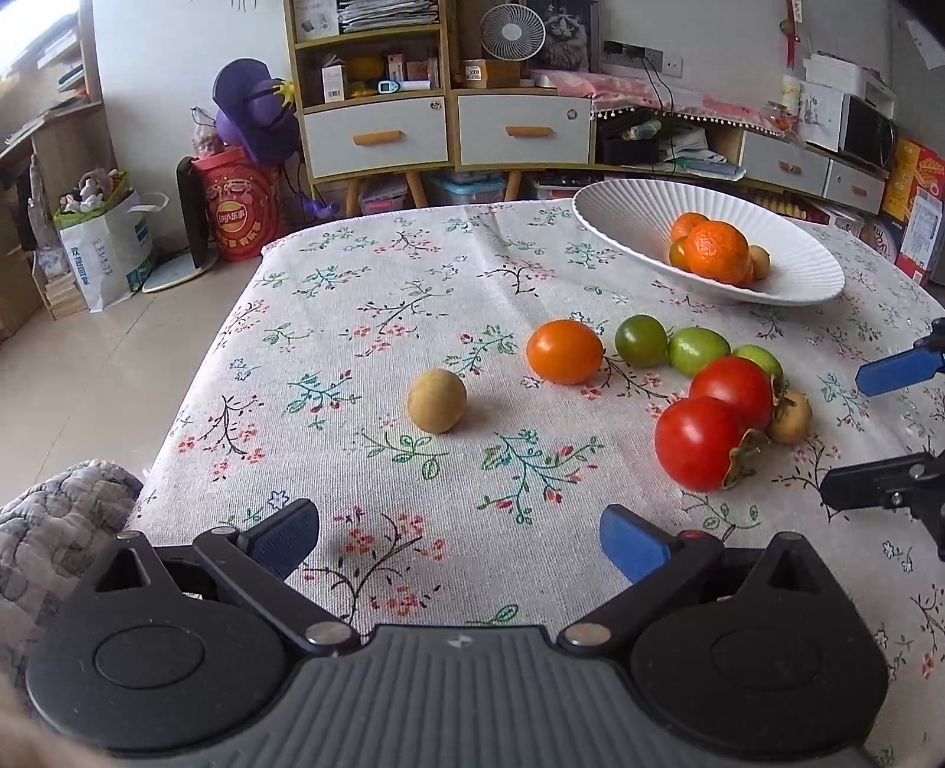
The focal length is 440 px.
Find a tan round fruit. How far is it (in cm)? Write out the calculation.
Pixel: (437, 393)
Edge pixels: (424, 431), (448, 371)
Size in the image = √((448 - 424)² + (431 - 371)²) = 65 px
Real size ≈ 2.7 cm
Distance = focal length × real size / size in the image = 440 × 2.7 / 65 = 18.3 cm
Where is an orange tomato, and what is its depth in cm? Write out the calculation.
Pixel: (566, 353)
Edge pixels: (528, 339), (600, 363)
Size in the image = √((600 - 528)² + (363 - 339)²) = 76 px
Real size ≈ 3.5 cm
Distance = focal length × real size / size in the image = 440 × 3.5 / 76 = 20.3 cm
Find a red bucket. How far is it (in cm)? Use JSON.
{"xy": [241, 193], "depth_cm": 102.5}
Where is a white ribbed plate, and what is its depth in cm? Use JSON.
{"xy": [635, 214], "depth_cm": 31.0}
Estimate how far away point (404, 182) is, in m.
1.112
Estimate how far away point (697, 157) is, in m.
1.043
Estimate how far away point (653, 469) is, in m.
0.166
